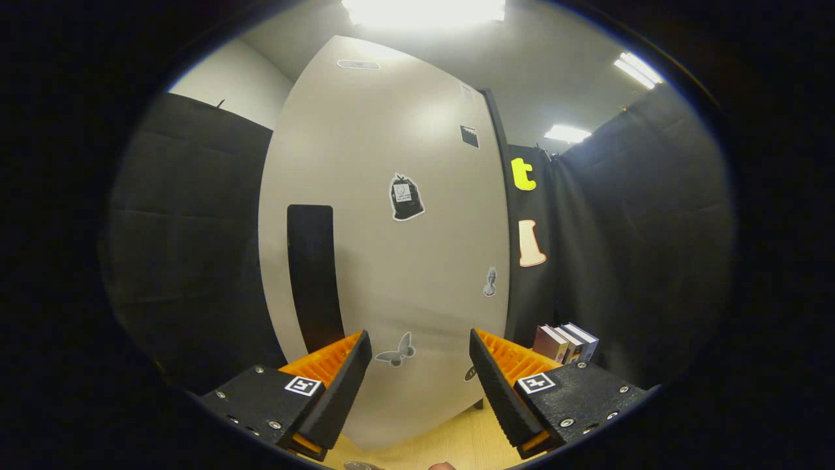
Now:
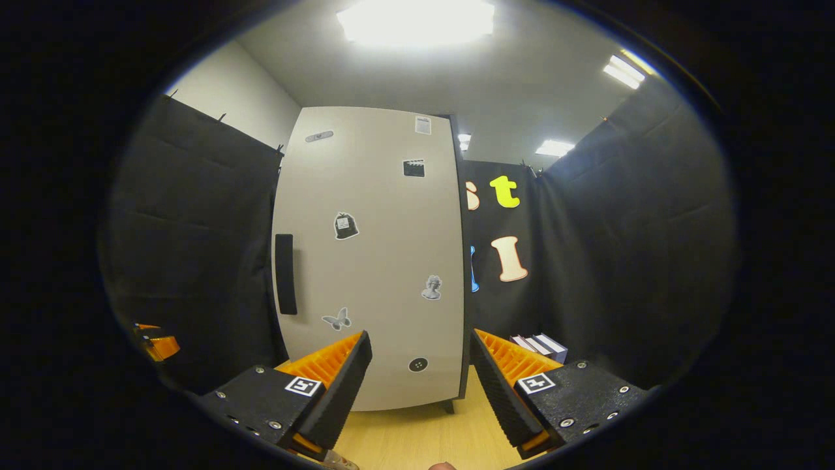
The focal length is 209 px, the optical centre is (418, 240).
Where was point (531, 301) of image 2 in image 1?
[549, 289]
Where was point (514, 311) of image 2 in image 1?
[532, 299]
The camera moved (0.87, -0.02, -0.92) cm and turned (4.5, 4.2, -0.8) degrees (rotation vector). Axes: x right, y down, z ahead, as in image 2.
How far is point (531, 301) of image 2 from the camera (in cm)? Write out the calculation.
Same point in image 1: (549, 289)
Lens distortion: too large to triangulate
Depth by eye ~ 91.8 cm
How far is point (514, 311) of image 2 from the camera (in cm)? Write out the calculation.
Same point in image 1: (532, 299)
Lens distortion: too large to triangulate
Depth by eye ~ 91.6 cm
